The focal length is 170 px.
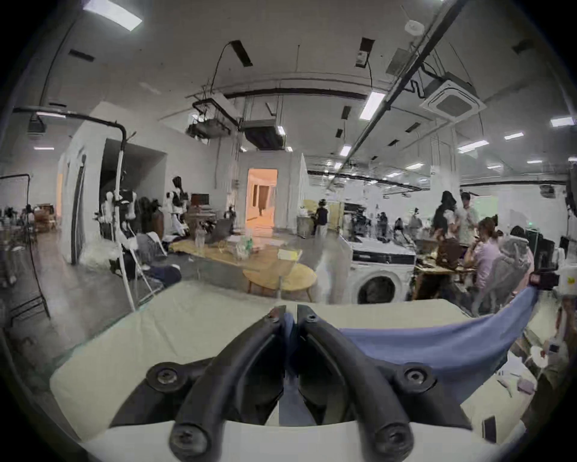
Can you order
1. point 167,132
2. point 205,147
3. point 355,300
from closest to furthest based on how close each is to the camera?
point 355,300 → point 167,132 → point 205,147

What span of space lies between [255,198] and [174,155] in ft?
10.522

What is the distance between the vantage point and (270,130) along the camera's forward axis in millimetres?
4414

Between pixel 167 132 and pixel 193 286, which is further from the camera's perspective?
pixel 167 132

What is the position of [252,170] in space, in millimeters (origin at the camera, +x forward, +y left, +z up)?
(6002, 1353, 2280)

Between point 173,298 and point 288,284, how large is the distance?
0.960 metres

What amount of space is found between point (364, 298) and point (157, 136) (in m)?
5.180

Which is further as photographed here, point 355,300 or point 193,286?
point 355,300

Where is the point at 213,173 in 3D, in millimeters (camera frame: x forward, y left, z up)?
(5430, 2653, 2033)

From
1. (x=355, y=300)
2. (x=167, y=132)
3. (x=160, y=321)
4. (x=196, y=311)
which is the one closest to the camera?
(x=160, y=321)

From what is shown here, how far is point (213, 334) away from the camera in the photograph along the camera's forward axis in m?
0.594

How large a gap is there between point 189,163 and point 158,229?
219.6 cm

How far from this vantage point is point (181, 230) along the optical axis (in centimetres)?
301.5

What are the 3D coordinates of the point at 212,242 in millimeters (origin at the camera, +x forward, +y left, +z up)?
(1302, 623, -89)

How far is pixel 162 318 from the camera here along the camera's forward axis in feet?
1.941

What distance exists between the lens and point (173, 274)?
1.417 metres

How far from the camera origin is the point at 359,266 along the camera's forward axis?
1203 mm

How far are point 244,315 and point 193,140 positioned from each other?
18.127ft

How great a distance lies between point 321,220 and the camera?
581.3cm

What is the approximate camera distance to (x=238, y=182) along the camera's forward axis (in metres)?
5.986

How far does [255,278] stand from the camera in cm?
151.9

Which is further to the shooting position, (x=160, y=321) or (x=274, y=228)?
(x=274, y=228)

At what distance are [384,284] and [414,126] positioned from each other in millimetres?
7668
